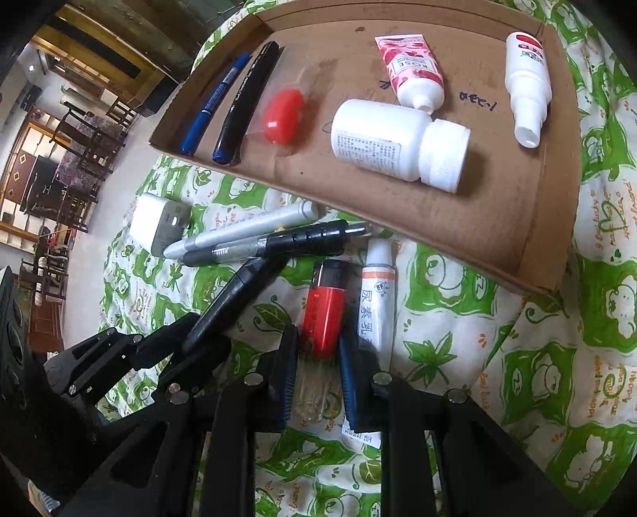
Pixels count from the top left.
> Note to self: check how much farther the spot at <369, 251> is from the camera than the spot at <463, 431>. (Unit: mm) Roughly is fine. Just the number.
65
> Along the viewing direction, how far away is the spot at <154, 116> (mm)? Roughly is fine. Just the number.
1710
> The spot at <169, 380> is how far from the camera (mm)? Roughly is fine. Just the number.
104
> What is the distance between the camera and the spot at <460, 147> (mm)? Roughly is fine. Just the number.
72
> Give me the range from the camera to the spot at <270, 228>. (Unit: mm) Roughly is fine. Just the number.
133
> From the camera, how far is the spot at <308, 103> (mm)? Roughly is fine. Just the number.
139
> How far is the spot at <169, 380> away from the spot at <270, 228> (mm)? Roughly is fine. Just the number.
103
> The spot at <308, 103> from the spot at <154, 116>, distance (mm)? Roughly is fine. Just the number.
2684
